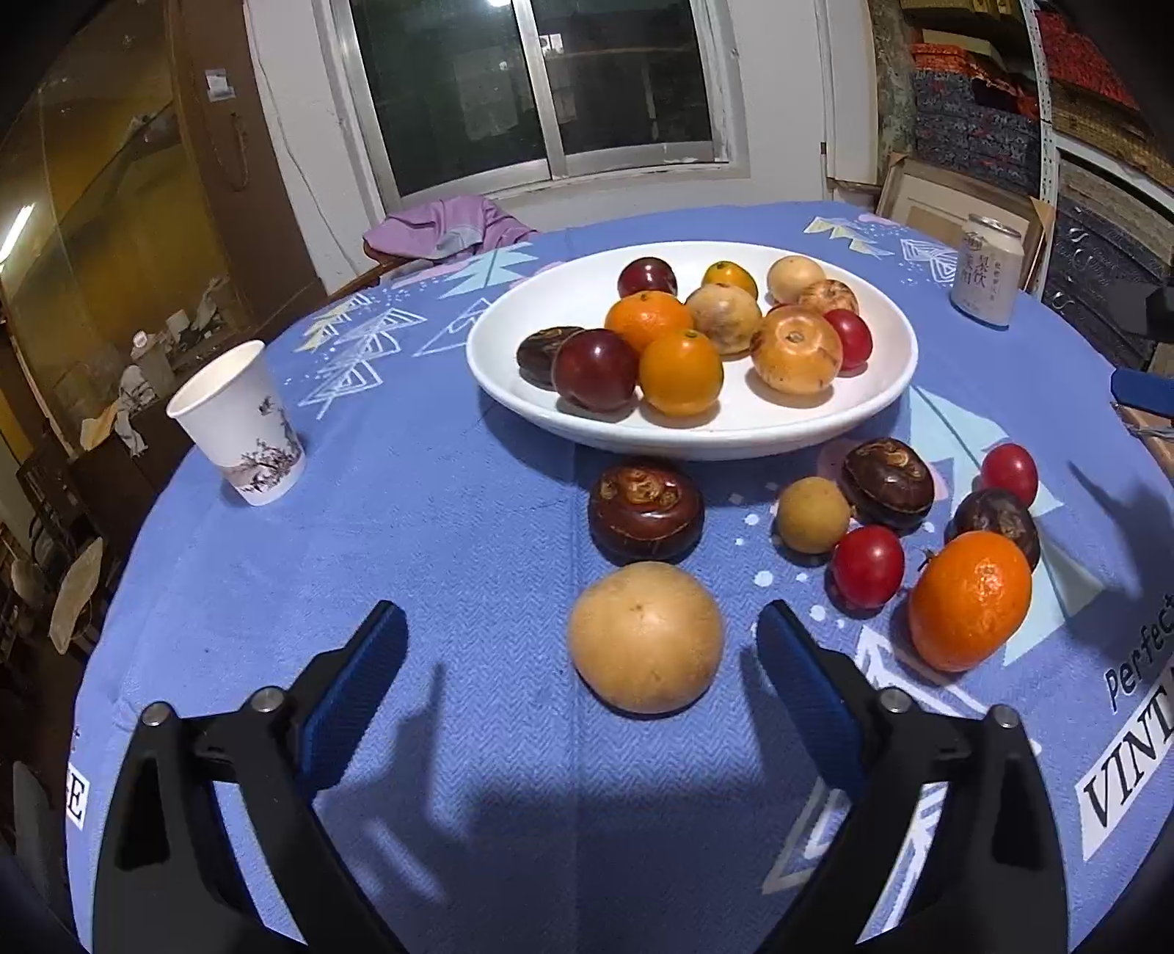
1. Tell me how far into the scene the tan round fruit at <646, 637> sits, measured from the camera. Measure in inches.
4.3 inches
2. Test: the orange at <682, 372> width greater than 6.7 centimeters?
No
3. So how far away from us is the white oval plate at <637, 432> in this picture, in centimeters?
15.4 centimeters
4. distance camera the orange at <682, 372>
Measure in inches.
7.0 inches
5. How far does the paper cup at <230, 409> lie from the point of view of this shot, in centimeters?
18.5 centimeters
